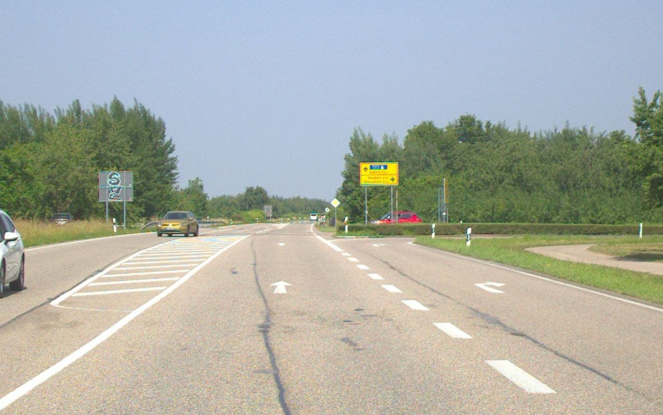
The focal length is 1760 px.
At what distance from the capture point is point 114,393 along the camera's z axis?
1419cm

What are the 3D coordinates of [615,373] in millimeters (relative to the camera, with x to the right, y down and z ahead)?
(2613, 1513, 16223)

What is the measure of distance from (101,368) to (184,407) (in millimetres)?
3340

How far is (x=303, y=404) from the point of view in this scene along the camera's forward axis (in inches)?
531

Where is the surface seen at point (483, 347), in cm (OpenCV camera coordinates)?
(167, 152, 1934)

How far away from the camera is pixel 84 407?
13.3 meters

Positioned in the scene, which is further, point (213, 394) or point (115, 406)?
point (213, 394)

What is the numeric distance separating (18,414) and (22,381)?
245 cm

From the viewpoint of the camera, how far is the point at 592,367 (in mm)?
16960

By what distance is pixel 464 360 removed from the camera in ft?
57.7

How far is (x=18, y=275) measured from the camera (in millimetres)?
29529

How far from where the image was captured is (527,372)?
1630cm

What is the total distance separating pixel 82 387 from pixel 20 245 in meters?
15.6

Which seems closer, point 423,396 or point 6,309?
point 423,396

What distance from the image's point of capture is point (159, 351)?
18.7 meters

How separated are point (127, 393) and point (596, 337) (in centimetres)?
825

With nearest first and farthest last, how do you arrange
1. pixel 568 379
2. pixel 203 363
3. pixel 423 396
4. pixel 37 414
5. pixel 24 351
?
pixel 37 414
pixel 423 396
pixel 568 379
pixel 203 363
pixel 24 351

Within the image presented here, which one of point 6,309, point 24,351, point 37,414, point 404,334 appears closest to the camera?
point 37,414

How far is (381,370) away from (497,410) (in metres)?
3.36

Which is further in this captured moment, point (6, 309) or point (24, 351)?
point (6, 309)

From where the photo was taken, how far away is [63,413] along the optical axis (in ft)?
41.9

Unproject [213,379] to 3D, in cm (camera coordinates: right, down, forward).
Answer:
(-104, 151, 1555)

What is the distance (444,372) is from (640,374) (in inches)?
70.3
